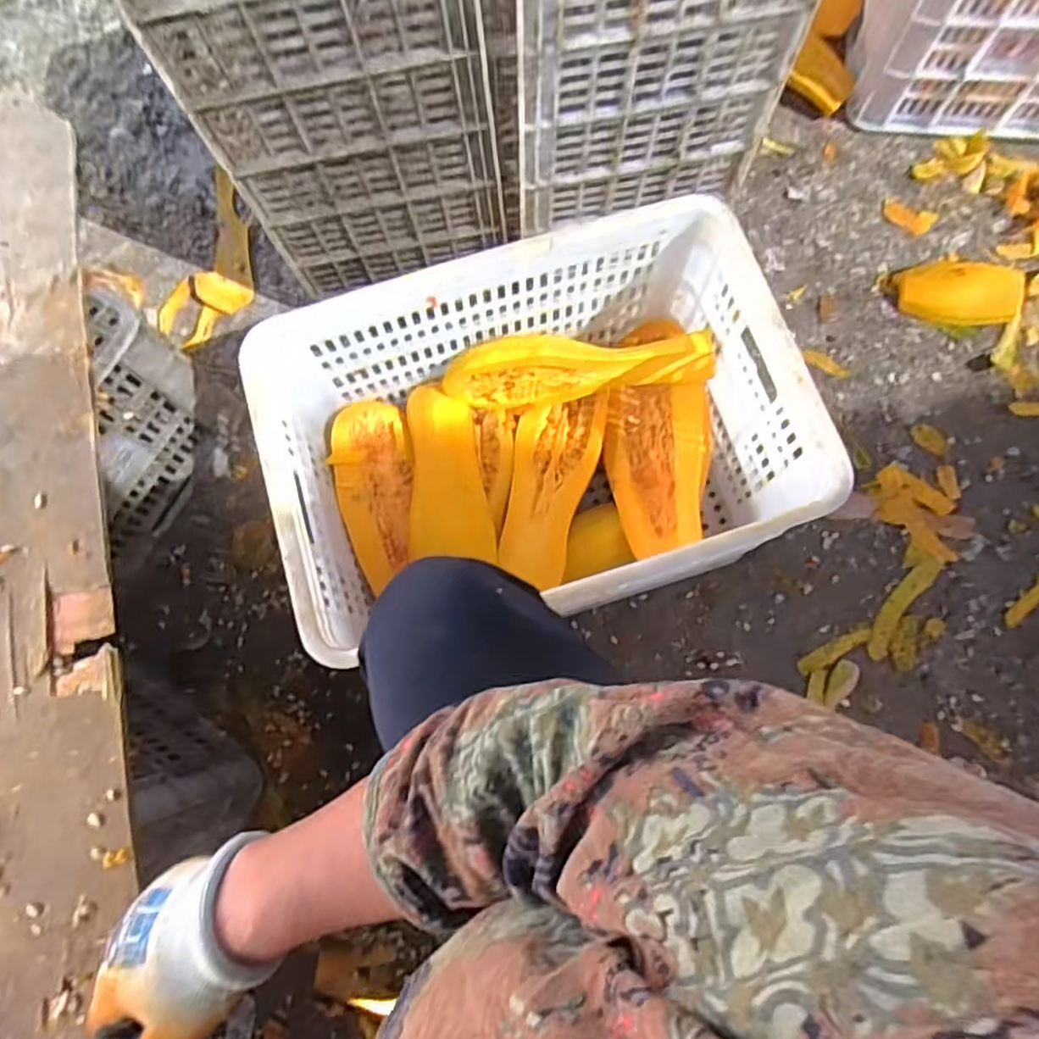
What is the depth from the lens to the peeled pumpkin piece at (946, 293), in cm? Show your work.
Edges: (885, 292), (1026, 292)
Actual span across the line of sight ≈ 20.2 cm
Apparent span = 1026 - 885 = 141 px
Focal length ≈ 630 px
Distance from the camera = focal length * actual span / apparent span = 630 * 20.2 / 141 = 90.3 cm
